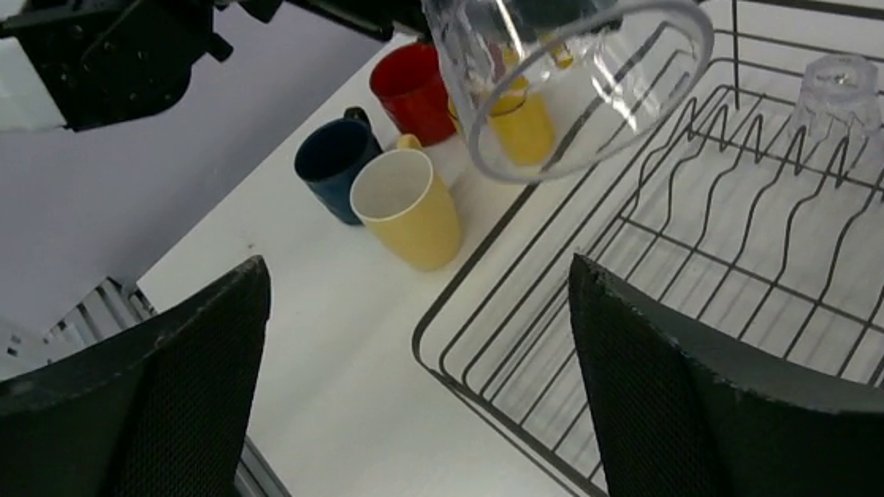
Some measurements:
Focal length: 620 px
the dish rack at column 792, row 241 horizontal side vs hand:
Right
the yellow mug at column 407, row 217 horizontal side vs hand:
Left
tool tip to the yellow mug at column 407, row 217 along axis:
9in
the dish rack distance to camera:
19in
